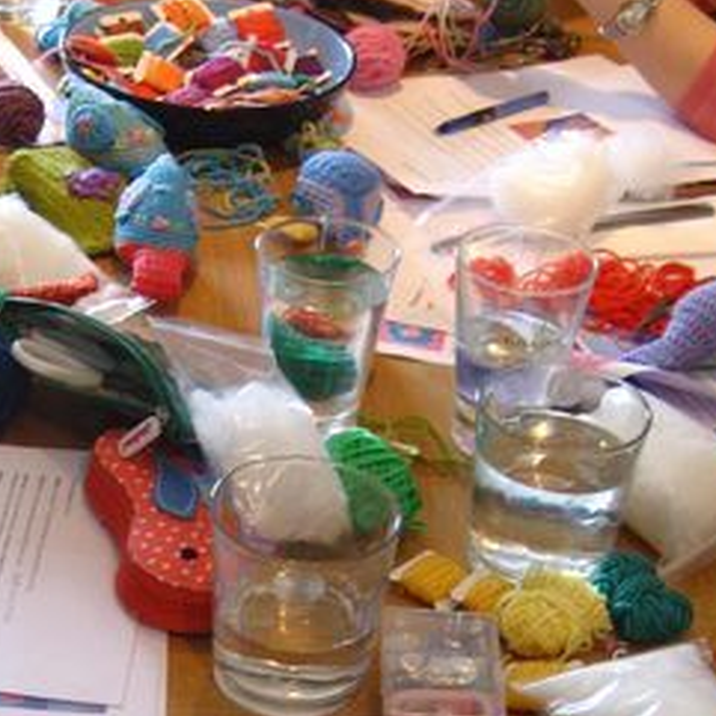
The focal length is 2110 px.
In camera coordinates, the clear drinking glass at (298, 583) has a depth of 882 millimetres.
Along the camera's viewing axis, the glass of water at (515, 310) is 1023 millimetres out.
The point at (155, 485) lies at roughly 935 millimetres from the camera.
